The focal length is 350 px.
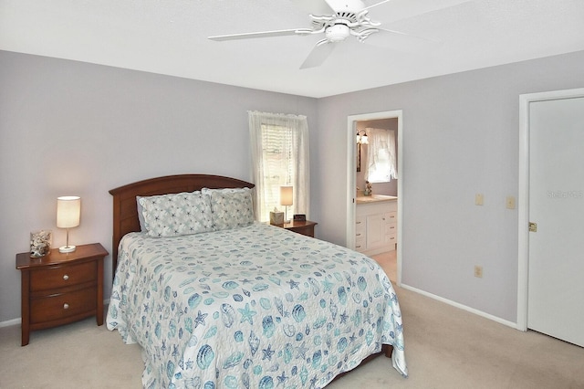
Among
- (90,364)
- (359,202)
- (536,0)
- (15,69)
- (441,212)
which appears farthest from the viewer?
(359,202)

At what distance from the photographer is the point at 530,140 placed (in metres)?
3.04

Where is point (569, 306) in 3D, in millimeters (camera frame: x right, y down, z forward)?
(2270, 913, 2889)

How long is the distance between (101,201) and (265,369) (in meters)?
2.44

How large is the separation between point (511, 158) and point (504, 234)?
0.69 metres

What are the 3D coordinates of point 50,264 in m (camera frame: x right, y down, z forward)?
(-1.92, 0.56, 2.82)

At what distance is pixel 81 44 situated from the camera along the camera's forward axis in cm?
278

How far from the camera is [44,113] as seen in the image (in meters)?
3.14

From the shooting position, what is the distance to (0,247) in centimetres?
302

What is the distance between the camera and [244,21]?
223 centimetres

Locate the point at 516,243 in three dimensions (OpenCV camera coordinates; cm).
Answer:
(201, 44, 317)

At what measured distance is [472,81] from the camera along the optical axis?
11.2ft

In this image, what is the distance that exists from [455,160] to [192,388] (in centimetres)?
312

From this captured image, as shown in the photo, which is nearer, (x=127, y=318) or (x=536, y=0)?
(x=536, y=0)

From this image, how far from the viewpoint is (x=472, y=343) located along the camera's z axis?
289cm

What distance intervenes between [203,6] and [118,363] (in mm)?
2473

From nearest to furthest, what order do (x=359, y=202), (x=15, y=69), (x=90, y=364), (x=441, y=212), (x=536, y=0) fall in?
(x=536, y=0)
(x=90, y=364)
(x=15, y=69)
(x=441, y=212)
(x=359, y=202)

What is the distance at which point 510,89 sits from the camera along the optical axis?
3.16m

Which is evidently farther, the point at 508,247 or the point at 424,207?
the point at 424,207

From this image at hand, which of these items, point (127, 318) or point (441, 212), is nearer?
point (127, 318)

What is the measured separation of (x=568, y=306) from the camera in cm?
289

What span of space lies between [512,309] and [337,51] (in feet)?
9.09

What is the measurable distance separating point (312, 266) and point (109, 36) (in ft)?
7.29
